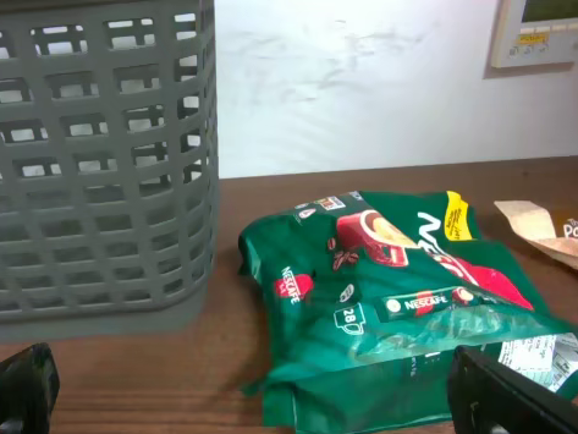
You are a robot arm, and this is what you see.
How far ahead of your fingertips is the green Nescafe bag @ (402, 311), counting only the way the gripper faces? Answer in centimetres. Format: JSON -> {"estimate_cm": 11}
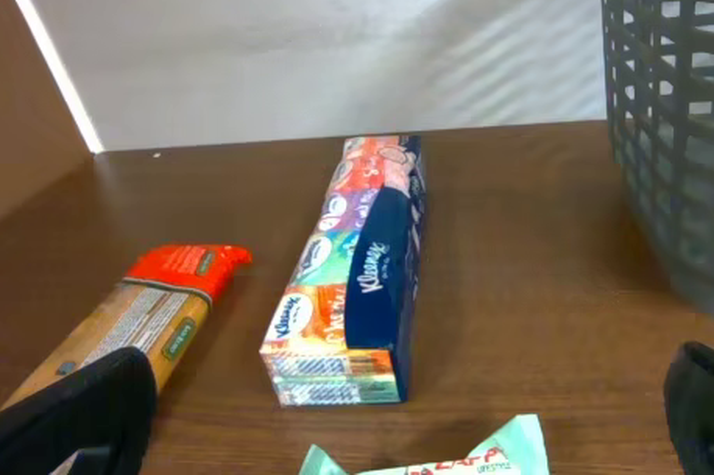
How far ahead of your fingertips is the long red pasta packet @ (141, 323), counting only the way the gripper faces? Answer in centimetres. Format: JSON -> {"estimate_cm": 19}
